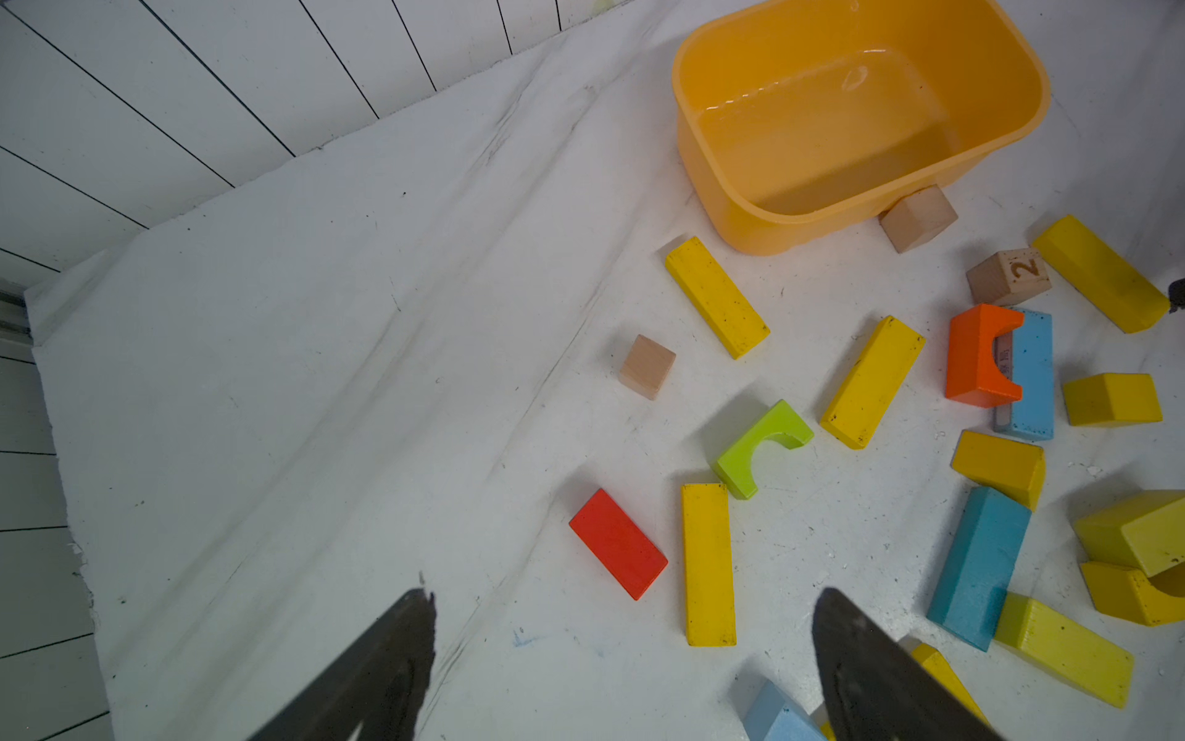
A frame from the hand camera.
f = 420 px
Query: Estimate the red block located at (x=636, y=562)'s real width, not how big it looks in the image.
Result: roughly 0.029 metres
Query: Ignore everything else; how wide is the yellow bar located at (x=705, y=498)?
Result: roughly 0.029 metres
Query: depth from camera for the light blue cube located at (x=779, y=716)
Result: roughly 0.232 metres
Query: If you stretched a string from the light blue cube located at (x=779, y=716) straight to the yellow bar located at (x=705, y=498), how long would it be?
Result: roughly 0.115 metres
